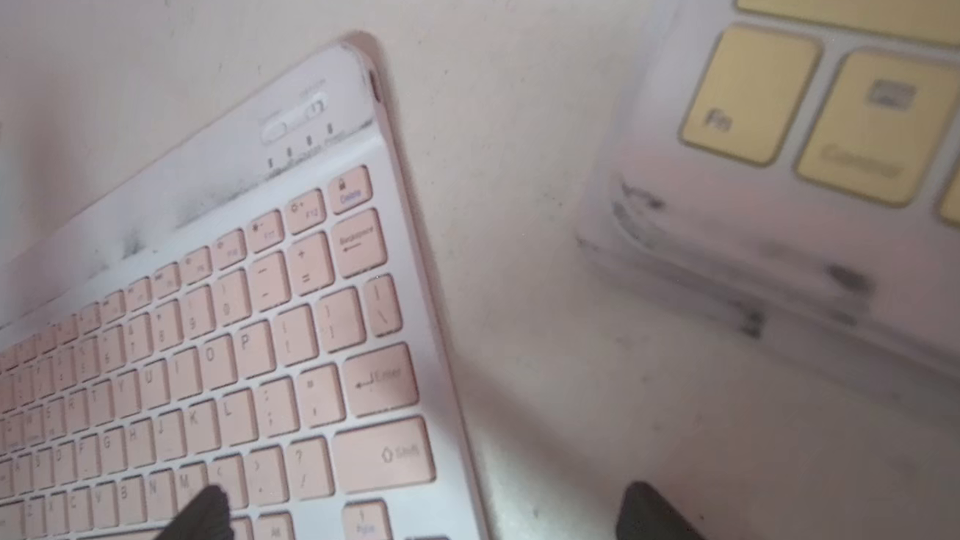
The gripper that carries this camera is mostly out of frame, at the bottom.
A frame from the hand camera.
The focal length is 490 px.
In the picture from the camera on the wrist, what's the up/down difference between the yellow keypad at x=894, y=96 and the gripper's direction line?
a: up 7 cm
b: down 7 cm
a
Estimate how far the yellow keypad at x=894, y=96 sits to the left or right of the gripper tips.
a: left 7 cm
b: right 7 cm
b
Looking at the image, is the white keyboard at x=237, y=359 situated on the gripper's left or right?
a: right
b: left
b
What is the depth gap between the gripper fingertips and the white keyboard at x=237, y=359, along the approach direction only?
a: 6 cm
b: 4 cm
a
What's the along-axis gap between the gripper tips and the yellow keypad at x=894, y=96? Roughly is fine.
1 cm
